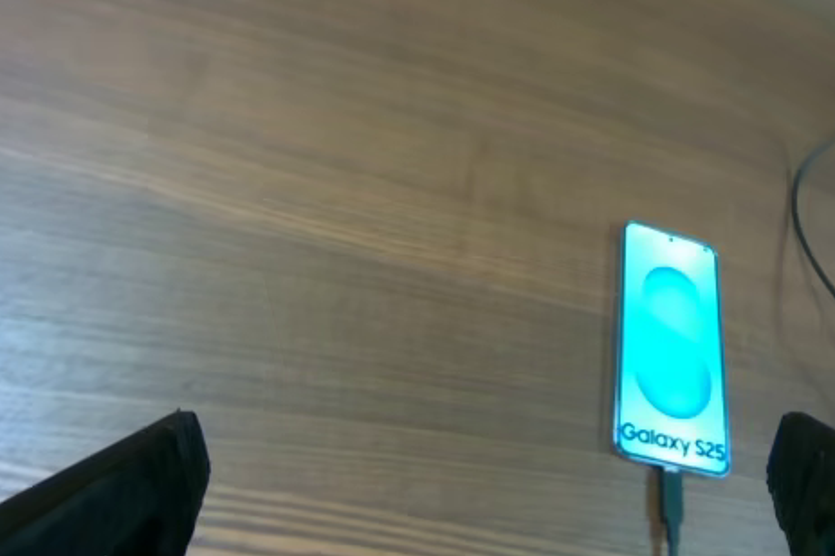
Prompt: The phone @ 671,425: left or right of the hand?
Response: right

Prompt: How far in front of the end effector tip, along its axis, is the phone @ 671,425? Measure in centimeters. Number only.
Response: 17.1

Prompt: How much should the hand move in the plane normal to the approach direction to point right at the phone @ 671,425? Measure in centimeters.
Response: right 9.7, down 16.1

